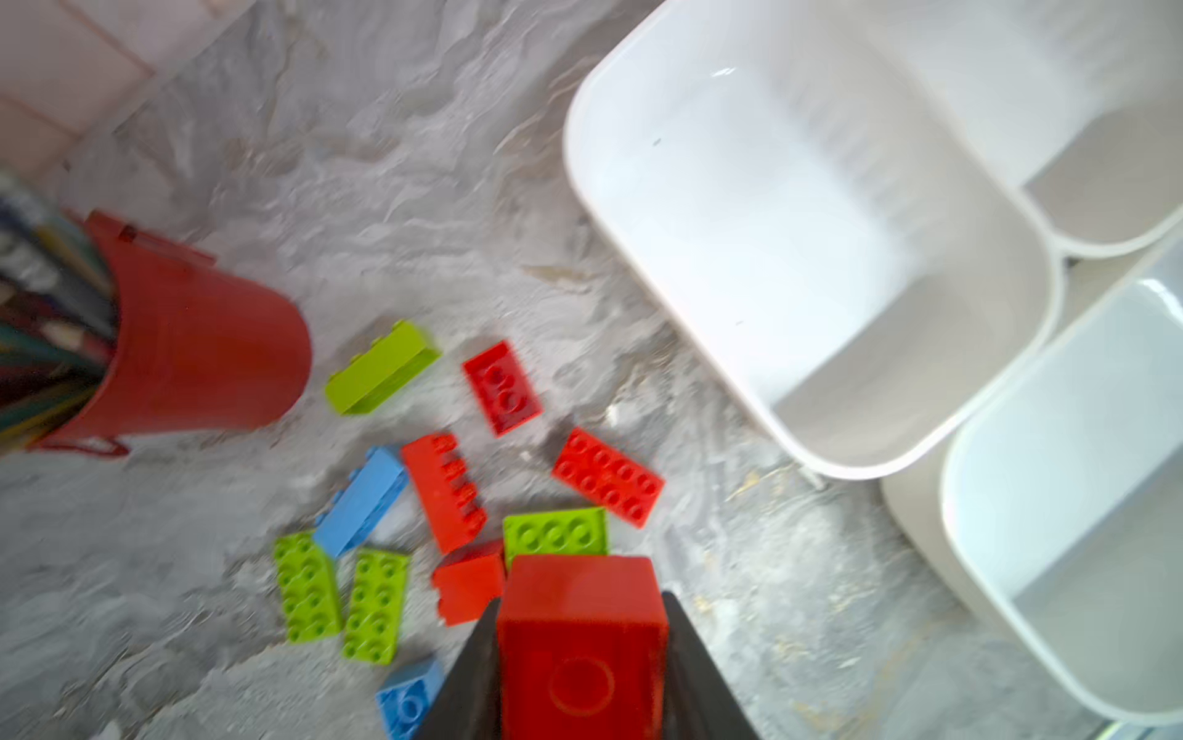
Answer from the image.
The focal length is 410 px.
**Someone wants to drag the lime brick at x=556, y=533 to the blue brick at x=363, y=502. Do they drag it right or left in the picture?**
Left

**To place the lime green lego at x=400, y=356 at the blue brick at x=363, y=502, would a person move it down or up in the picture?**
Down

**For grasp planning: is the width of the lime green lego at x=400, y=356 more than 4.7 centimeters? True or false?**
False

**Say whether the lime green lego at x=400, y=356 appears up or down from the lime brick at x=556, y=533 in the image.**
Up

**Does the lime green lego at x=400, y=356 have to move left or right to be centred horizontally in the picture?**
Right

